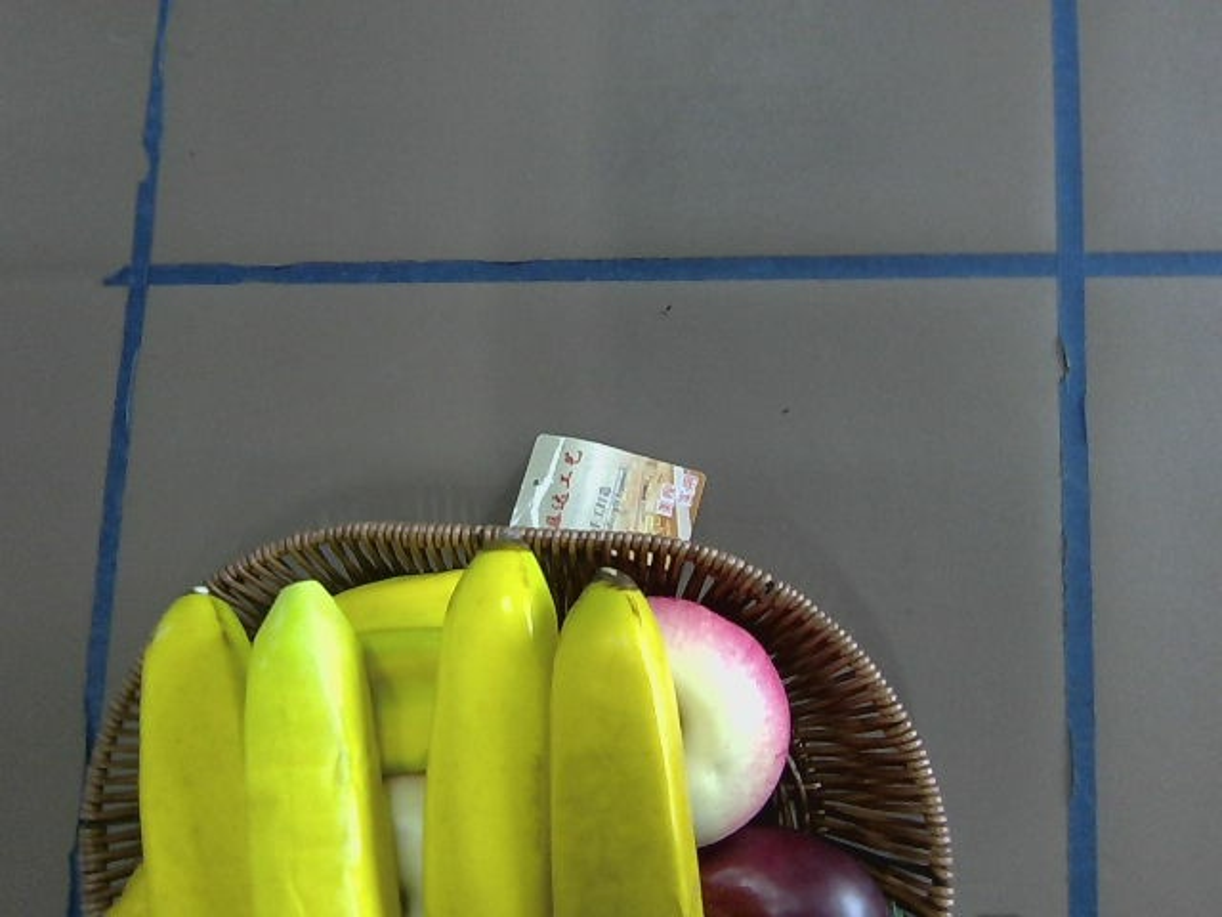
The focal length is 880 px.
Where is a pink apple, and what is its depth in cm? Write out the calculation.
Position in the image: (728, 682)
Edges: (711, 610), (751, 818)
Span in the image = sqrt((751 - 711)**2 + (818 - 610)**2) = 212 px
Physical span ~ 6.6 cm
Distance from the camera = focal length * physical span / span in the image = 880 * 6.6 / 212 = 27.4 cm
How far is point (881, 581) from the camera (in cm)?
34.5
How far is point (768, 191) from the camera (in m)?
0.368
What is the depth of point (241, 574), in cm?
33.4
